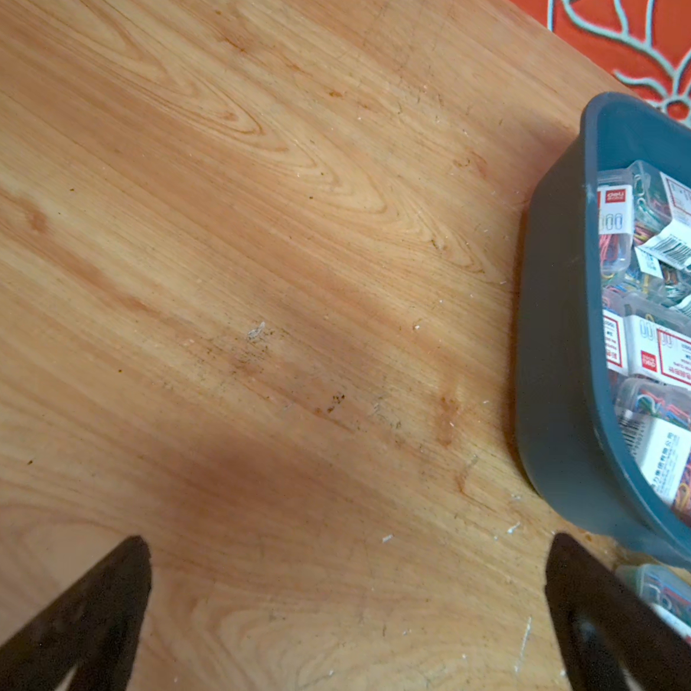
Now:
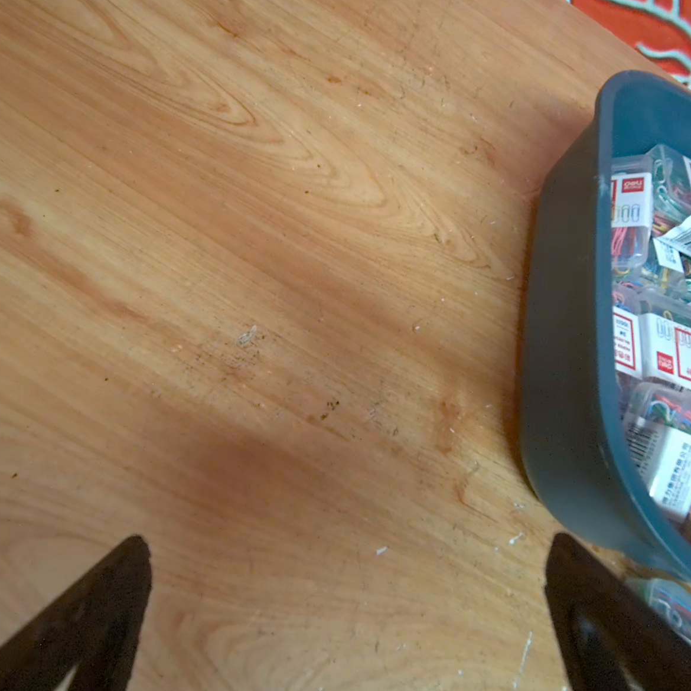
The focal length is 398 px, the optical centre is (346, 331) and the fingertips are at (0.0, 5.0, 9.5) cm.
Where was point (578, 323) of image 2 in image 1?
[570, 321]
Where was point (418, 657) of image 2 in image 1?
[424, 641]
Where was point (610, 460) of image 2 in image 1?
[606, 446]
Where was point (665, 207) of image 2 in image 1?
[645, 217]
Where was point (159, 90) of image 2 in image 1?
[170, 98]
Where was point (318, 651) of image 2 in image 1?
[328, 636]
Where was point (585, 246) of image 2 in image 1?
[575, 249]
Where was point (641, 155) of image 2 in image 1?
[622, 169]
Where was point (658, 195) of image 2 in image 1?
[638, 206]
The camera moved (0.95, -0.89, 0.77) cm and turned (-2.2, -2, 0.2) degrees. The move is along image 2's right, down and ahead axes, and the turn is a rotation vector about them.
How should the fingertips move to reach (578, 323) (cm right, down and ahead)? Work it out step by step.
Match in image 1: (570, 321)
Lens distortion: small
With the camera's turn undone = (570, 321) rotated by (2.2, 2, -0.2) degrees = (589, 304)
Shift in y = 304 - 323 = -19 px
Pixels from centre = 304 - 331 = -27 px
Depth = (focal length * move down - pixels from centre * move ahead) / shift = (398 * (-0.89) - (-27) * 0.77) / (-19) = (-354.22 - (-20.79)) / (-19) = -333.43 / (-19) = 17.5 cm
Right of the camera = (x - centre x) * depth / focal length = (578 - 346) * 17.5 / 398 = 10.2 cm
Down from the camera = (y - centre y) * depth / focal length = (323 - 331) * 17.5 / 398 = -0.4 cm
Offset = (right, down, depth) - fingertips = (10.2, -0.4, 17.5) - (0.0, 5.0, 9.5) = (10.2, -5.4, 8.0) cm
Is that point where the fingertips would close? no
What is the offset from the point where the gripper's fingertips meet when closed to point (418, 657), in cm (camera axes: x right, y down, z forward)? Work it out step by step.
Match in image 1: (424, 641)
Lens distortion: small
With the camera's turn undone = (424, 641) rotated by (2.2, 2, -0.2) degrees = (437, 619)
Shift in y = 619 - 657 = -38 px
Pixels from centre = 619 - 331 = 288 px
Depth = (focal length * move down - pixels from centre * move ahead) / shift = (398 * (-0.89) - 288 * 0.77) / (-38) = (-354.22 - 221.76) / (-38) = -575.98 / (-38) = 15.2 cm
Right of the camera: about 2.7 cm
Down from the camera: about 11.7 cm
Offset = (right, down, depth) - fingertips = (2.7, 11.7, 15.2) - (0.0, 5.0, 9.5) = (2.7, 6.7, 5.7) cm
Is that point where the fingertips would close? no
